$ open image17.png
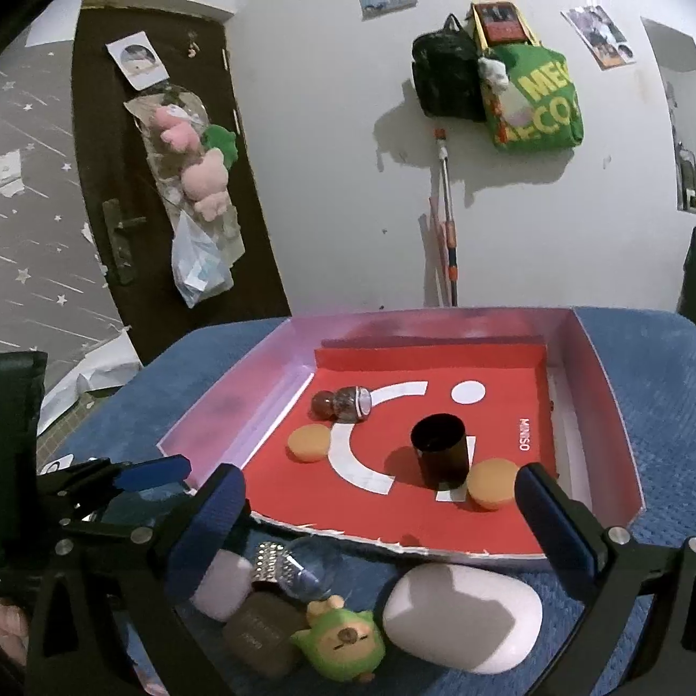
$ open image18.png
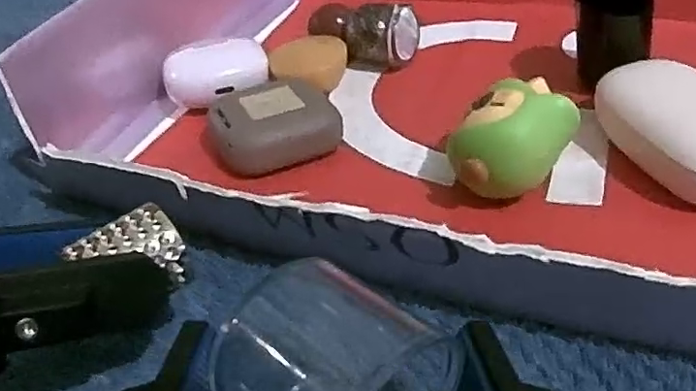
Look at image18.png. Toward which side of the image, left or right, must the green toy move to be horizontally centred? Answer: Left
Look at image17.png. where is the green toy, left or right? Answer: Left
